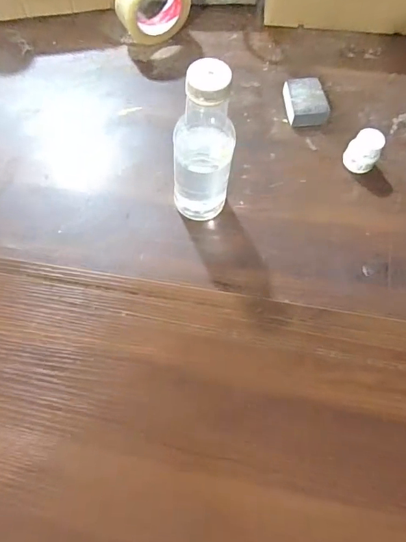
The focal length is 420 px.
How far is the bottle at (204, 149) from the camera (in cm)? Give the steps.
Edge pixels: (205, 57), (204, 221)
Physical span ≈ 17.2 cm
Apparent span = √((205 - 204)² + (221 - 57)²) = 164 px
Depth = focal length × physical span / apparent span = 420 × 17.2 / 164 = 44.0 cm
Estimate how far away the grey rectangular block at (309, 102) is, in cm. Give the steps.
Edge pixels: (305, 77), (305, 127)
Physical span ≈ 7.2 cm
Apparent span = 127 - 77 = 50 px
Depth = focal length × physical span / apparent span = 420 × 7.2 / 50 = 60.5 cm
